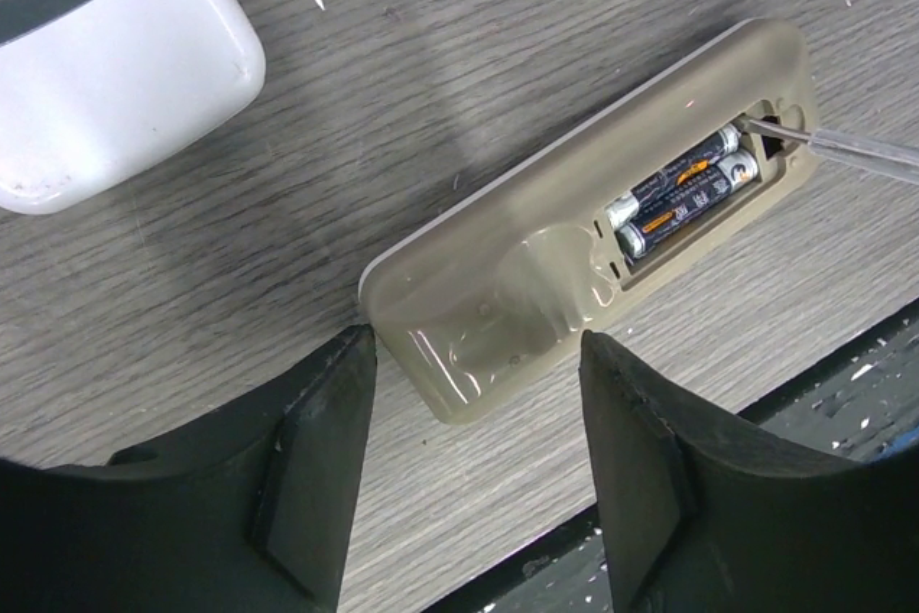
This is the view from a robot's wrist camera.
What's the sideways correction so the jaws line up with the white remote? Reply in plain English.
Answer: It's 66 millimeters to the left.
Which way, and how far, should the hand shift sideways to be centered on the beige remote control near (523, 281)? Reply in plain English.
Answer: That's 12 millimeters to the right.
In gripper-forward terms, how far away is the beige remote control from the tips? Reply in plain English.
Answer: Estimated 8 millimeters.
